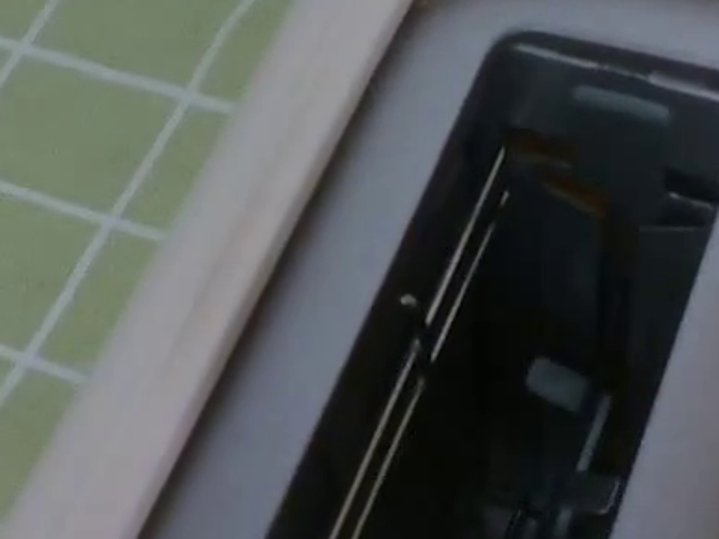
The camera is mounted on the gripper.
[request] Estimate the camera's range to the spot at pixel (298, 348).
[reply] 17.7 centimeters
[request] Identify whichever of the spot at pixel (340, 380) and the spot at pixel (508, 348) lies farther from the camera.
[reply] The spot at pixel (508, 348)
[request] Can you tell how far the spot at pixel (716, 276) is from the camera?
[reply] 18.2 centimeters
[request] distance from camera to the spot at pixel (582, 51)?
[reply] 19.9 centimeters
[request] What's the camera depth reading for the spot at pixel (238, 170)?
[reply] 19.1 centimeters
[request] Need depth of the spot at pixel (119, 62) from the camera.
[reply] 43.0 centimeters
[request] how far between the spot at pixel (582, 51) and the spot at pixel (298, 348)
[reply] 5.2 centimeters
